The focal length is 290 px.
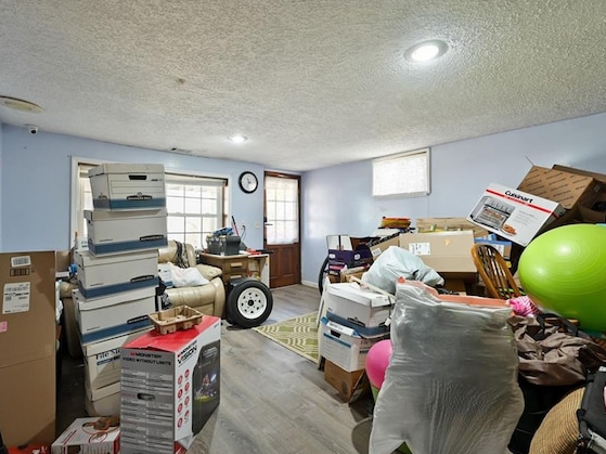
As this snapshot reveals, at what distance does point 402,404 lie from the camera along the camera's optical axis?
50.7 inches

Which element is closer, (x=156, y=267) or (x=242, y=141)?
(x=156, y=267)

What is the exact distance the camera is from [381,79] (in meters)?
2.05

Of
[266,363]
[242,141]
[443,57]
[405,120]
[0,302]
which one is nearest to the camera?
[0,302]

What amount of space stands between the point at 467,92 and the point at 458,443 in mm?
2307

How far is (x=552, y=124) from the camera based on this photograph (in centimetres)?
303

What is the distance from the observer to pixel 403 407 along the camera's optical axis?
129 centimetres

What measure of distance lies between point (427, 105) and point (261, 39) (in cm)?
164

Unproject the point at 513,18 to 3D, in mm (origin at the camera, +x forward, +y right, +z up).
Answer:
(1464, 1027, 1021)

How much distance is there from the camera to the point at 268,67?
6.05 feet

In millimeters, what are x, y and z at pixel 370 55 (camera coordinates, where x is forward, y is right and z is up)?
(1756, 400, 1034)

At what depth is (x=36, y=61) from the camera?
5.59 feet

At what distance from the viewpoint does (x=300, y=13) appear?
4.52 feet

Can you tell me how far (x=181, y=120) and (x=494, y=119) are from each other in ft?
10.1

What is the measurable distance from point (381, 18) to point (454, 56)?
0.64m

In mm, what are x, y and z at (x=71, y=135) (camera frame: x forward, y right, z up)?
(3245, -2748, 1075)

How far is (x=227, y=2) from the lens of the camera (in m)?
1.28

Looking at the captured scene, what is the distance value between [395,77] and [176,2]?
56.3 inches

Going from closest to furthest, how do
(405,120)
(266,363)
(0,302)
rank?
(0,302) → (266,363) → (405,120)

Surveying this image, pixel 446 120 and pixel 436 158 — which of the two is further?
pixel 436 158

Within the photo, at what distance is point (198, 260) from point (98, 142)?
76.9 inches

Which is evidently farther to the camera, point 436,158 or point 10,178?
point 436,158

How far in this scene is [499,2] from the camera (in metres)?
1.35
